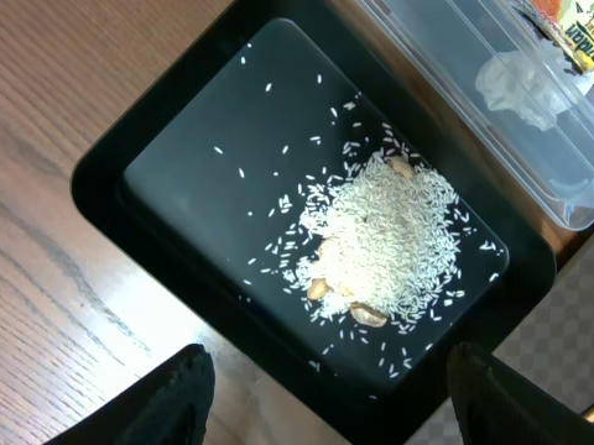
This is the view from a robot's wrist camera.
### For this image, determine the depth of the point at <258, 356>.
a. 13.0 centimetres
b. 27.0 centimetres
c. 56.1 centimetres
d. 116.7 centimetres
b

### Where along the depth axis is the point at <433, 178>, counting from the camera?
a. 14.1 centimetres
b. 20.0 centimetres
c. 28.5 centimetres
c

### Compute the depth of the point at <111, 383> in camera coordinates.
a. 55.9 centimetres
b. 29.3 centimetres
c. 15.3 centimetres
b

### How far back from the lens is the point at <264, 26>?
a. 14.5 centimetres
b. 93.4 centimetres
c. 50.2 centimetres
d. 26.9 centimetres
d

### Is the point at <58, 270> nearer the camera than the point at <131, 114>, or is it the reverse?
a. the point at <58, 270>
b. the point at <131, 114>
b

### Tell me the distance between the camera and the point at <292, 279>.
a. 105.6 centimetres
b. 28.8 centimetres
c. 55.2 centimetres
b

